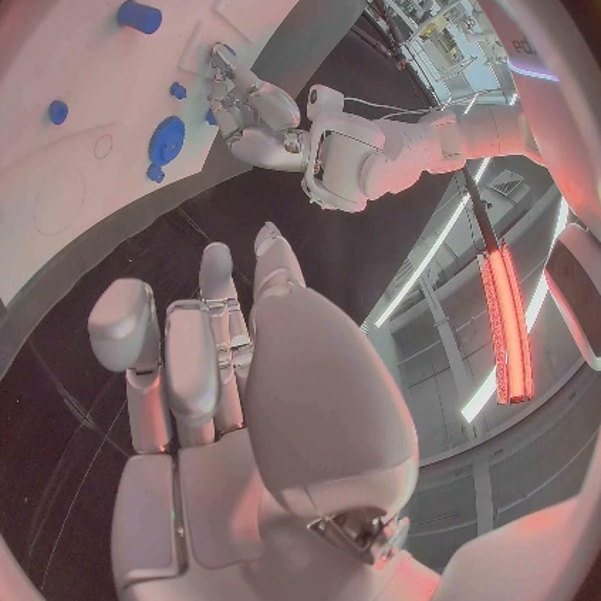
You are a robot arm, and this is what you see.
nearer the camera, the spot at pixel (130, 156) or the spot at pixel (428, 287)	the spot at pixel (130, 156)
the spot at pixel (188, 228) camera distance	0.72 m
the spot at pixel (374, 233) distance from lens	1.21 m
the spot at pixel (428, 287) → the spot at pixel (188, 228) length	3.05 m
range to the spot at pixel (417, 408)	2.28 m
